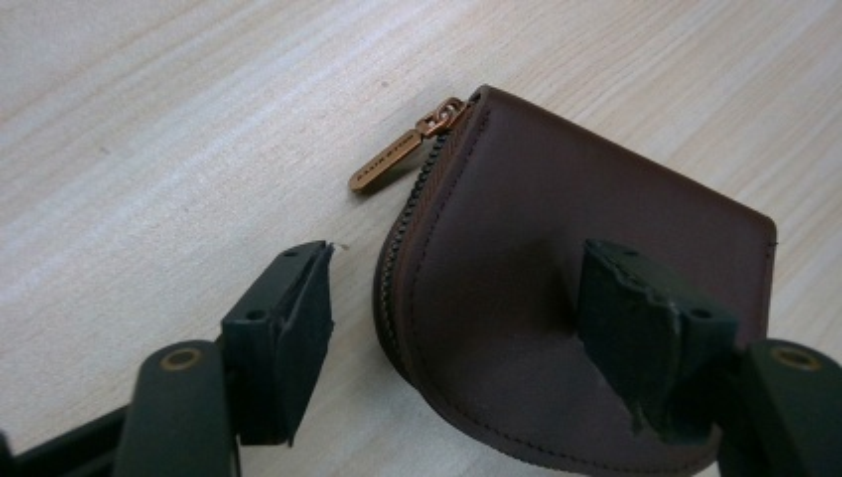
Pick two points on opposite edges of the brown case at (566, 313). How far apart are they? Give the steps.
Real span ~ 8.5 cm
Edge pixels: (502, 449), (641, 157)
Span in the image = sqrt((641 - 502)**2 + (449 - 157)**2) = 323 px
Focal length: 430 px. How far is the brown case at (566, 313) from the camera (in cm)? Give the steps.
Distance = focal length * real span / span in the image = 430 * 8.5 / 323 = 11.3 cm
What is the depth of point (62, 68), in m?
0.10
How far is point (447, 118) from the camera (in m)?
0.12
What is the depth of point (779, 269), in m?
0.16
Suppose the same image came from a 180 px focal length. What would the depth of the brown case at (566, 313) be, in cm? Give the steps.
Distance = focal length * real span / span in the image = 180 * 8.5 / 323 = 4.7 cm
